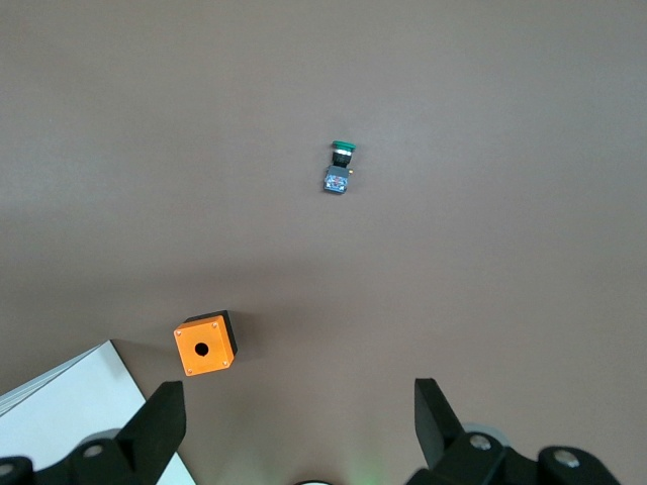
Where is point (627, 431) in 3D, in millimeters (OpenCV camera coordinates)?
(547, 341, 704)

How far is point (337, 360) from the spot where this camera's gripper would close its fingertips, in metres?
0.540

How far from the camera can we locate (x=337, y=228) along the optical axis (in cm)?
65.3

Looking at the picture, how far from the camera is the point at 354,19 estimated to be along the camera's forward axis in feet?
1.995

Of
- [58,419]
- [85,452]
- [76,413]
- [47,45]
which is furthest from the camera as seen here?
[47,45]

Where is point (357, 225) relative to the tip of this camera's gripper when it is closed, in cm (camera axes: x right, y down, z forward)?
(6.3, -9.0, 48.8)

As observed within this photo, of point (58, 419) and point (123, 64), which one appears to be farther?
point (123, 64)

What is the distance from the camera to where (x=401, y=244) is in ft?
2.154

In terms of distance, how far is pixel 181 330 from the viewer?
0.610m

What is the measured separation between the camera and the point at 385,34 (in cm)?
61.1

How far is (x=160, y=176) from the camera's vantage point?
0.641 metres

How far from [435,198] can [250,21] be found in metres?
0.407

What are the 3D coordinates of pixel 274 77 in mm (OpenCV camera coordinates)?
(-82, -265, 620)

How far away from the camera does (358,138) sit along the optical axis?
2.078 ft

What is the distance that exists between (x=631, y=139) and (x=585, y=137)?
0.075 meters

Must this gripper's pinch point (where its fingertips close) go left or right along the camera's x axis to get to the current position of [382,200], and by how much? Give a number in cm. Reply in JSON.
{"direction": "right", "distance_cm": 10.4}

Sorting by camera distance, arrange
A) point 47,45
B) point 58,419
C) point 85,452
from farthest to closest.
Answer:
point 47,45, point 58,419, point 85,452

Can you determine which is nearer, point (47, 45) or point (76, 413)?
point (76, 413)

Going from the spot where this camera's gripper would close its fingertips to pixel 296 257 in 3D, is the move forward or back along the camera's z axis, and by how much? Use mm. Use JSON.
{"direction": "forward", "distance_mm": 495}

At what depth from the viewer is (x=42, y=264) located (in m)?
0.658

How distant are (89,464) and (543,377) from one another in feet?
2.505

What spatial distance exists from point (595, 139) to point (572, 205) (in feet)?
0.365

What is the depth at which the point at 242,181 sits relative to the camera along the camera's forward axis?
25.27 inches

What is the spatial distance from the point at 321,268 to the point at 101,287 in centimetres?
37.8

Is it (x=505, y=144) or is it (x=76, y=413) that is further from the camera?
(x=505, y=144)

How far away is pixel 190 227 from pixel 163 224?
4.6 centimetres

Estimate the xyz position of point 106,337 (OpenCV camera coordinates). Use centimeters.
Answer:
(-38.1, 16.3, 67.5)
